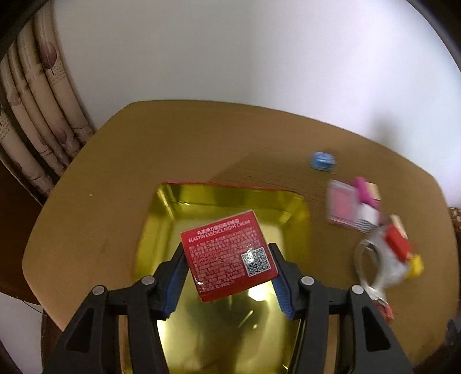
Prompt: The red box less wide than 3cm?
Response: No

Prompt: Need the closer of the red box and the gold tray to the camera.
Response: The red box

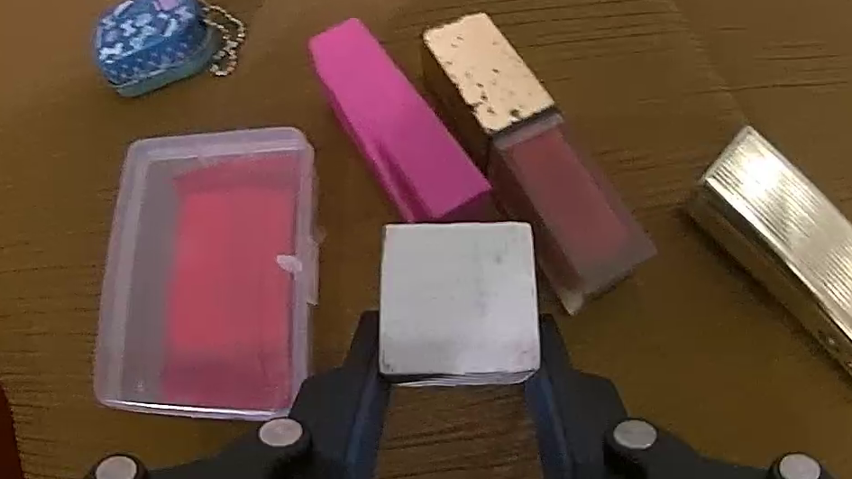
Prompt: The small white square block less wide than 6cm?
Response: Yes

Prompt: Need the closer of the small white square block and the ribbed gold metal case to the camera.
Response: The small white square block

